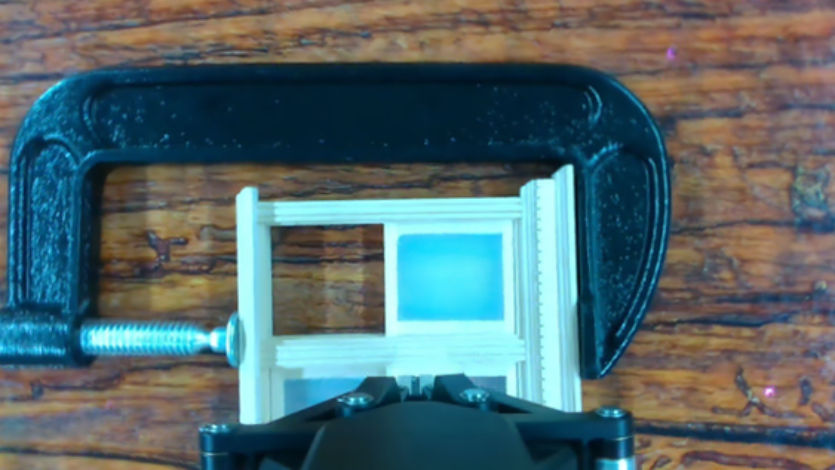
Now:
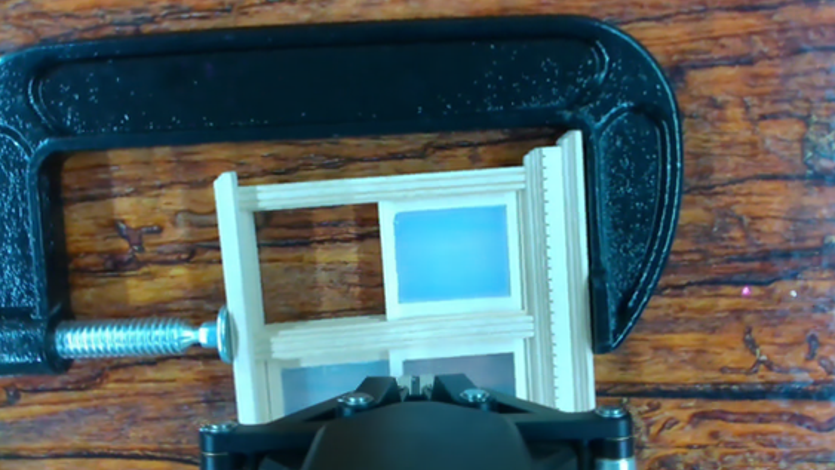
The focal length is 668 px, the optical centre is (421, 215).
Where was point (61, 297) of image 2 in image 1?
[90, 295]
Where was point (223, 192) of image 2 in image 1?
[244, 204]
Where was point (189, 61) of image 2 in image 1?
[225, 90]
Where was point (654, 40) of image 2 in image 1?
[647, 92]
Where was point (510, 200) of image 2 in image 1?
[507, 228]
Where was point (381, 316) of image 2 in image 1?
[381, 333]
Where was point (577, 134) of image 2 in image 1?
[569, 168]
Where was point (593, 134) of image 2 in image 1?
[585, 169]
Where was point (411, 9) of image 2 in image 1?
[426, 56]
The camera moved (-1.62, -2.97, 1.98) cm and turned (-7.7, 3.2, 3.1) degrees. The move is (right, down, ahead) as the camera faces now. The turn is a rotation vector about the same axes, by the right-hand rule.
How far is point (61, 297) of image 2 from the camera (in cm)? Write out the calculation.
In image 1: (90, 295)
Lens distortion: small
With the camera's turn undone = (90, 295) rotated by (7.7, -3.2, -3.1) degrees = (48, 225)
Shift in y = 225 - 297 = -72 px
Pixels from centre = 225 - 215 = 10 px
Depth = (focal length * move down - pixels from centre * move ahead) / shift = (668 * (-2.97) - 10 * 1.98) / (-72) = (-1983.96 - 19.8) / (-72) = -2003.76 / (-72) = 27.8 cm
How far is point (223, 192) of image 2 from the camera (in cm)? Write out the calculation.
In image 1: (244, 204)
Lens distortion: small
With the camera's turn undone = (244, 204) rotated by (7.7, -3.2, -3.1) degrees = (198, 123)
Shift in y = 123 - 192 = -69 px
Pixels from centre = 123 - 215 = -92 px
Depth = (focal length * move down - pixels from centre * move ahead) / shift = (668 * (-2.97) - (-92) * 1.98) / (-69) = (-1983.96 - (-182.16)) / (-69) = -1801.8 / (-69) = 26.1 cm
